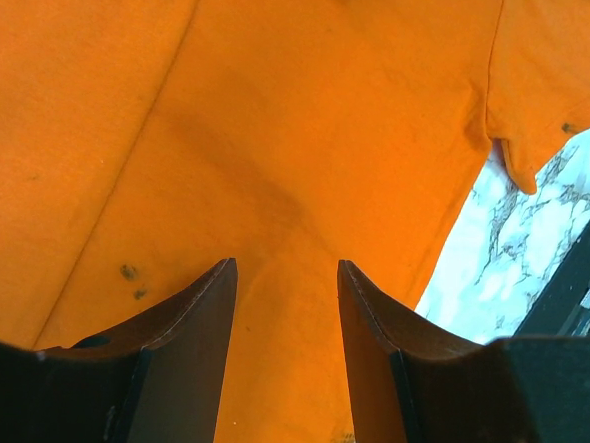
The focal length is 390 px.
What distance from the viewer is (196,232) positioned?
0.167m

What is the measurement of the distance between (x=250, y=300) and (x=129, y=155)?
8.2 cm

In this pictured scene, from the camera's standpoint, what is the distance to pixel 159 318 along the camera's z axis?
89mm

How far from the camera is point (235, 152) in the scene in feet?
0.552

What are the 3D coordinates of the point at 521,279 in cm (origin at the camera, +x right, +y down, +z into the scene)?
(15.7, 4.0, 26.6)

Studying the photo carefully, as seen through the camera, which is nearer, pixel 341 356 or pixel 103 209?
pixel 103 209

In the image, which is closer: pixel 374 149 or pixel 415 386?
pixel 415 386

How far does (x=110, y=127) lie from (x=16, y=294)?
2.74 inches

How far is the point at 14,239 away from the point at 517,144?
0.827 feet

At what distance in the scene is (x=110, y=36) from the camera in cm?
14.1

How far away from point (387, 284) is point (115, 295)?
0.444ft

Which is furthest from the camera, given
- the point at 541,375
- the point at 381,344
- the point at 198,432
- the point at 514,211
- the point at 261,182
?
the point at 514,211

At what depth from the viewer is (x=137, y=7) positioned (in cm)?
14.2

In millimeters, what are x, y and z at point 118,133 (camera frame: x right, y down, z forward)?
(-66, -33, 148)

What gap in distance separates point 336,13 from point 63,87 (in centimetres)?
11.7

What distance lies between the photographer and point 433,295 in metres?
0.234

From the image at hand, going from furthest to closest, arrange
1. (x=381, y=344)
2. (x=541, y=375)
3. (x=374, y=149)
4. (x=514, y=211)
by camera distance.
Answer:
(x=514, y=211)
(x=374, y=149)
(x=381, y=344)
(x=541, y=375)

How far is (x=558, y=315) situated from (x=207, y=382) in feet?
0.960

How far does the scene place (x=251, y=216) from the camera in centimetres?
17.6

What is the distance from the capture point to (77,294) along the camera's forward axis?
15.2 cm

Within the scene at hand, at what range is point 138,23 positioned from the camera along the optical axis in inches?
5.66

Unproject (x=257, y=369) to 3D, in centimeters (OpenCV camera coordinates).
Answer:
(-1.8, 7.2, 19.0)
